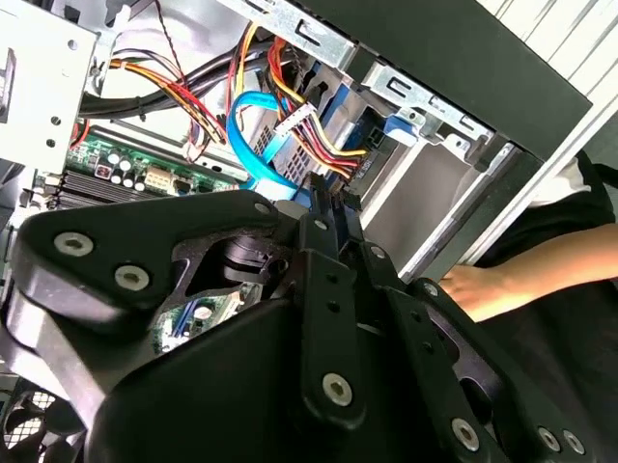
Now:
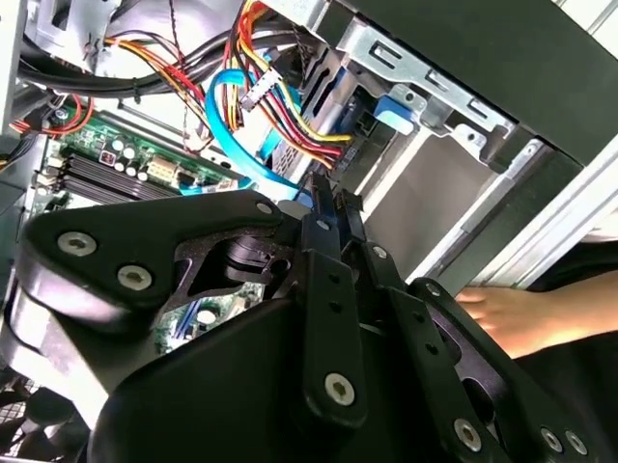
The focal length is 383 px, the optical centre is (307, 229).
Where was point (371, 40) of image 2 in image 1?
[388, 76]
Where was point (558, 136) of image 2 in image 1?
[525, 139]
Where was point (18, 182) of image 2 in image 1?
[6, 202]
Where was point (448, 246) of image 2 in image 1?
[441, 232]
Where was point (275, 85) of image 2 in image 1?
[309, 115]
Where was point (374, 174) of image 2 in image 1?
[379, 178]
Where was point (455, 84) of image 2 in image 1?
[451, 106]
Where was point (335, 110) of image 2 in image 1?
[349, 128]
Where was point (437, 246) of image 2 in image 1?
[433, 233]
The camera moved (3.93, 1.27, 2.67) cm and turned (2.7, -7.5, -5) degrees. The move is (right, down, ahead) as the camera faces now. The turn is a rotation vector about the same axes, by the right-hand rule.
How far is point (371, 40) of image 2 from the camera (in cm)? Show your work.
Match in image 1: (388, 76)
Lens distortion: small
Corrected for the turn = (388, 76) rotated by (-2.7, 7.5, 5) degrees = (453, 101)
Shift in x = 453 − 371 = 82 px
Pixels from centre = 453 − 307 = 146 px
Depth = (focal length × move right − pixels from centre × move ahead) ÷ shift = (383 × 3.93 − 146 × 2.67) ÷ 82 = (1505.19 − 389.82) ÷ 82 = 1115.37 ÷ 82 = 13.6 cm
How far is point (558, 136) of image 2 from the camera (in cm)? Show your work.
Match in image 1: (525, 139)
Lens distortion: small
Corrected for the turn = (525, 139) rotated by (-2.7, 7.5, 5) degrees = (602, 174)
Shift in x = 602 − 558 = 44 px
Pixels from centre = 602 − 307 = 295 px
Depth = (focal length × move right − pixels from centre × move ahead) ÷ shift = (383 × 3.93 − 295 × 2.67) ÷ 44 = (1505.19 − 787.65) ÷ 44 = 717.54 ÷ 44 = 16.3 cm
